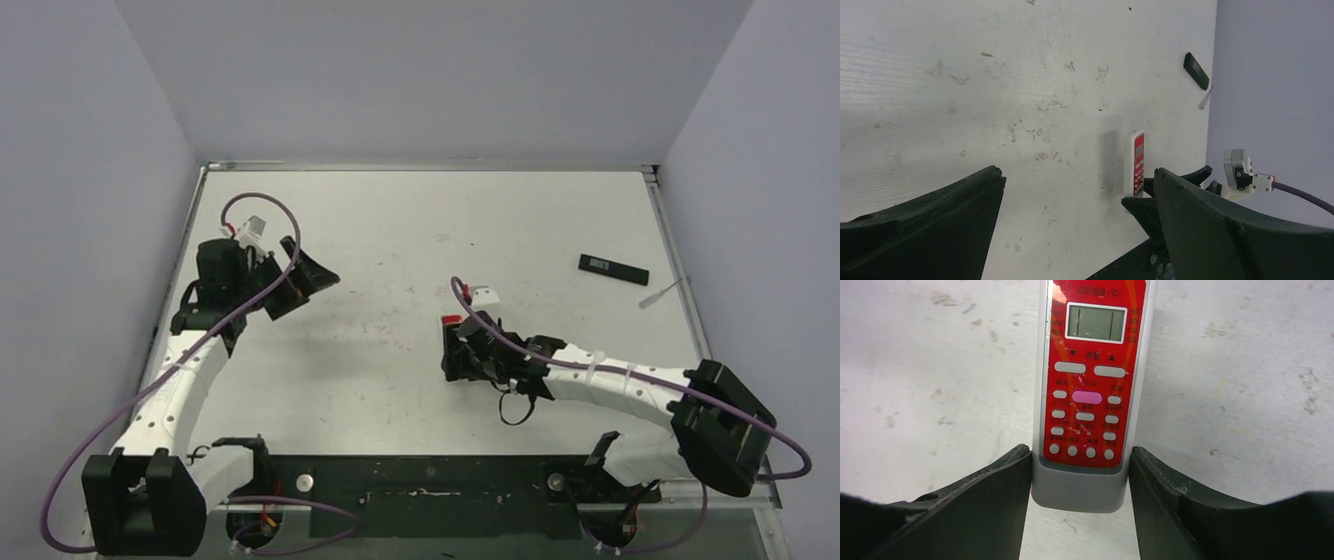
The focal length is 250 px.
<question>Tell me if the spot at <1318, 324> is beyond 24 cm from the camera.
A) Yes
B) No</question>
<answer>B)</answer>
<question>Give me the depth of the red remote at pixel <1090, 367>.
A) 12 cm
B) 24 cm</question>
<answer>A)</answer>
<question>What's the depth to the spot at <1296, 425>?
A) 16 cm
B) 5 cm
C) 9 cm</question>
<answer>A)</answer>
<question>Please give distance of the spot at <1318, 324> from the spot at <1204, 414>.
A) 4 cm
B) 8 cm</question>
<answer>B)</answer>
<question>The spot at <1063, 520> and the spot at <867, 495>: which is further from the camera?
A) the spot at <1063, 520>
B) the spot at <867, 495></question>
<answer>B)</answer>
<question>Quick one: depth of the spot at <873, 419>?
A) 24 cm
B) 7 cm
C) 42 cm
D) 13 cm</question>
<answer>A)</answer>
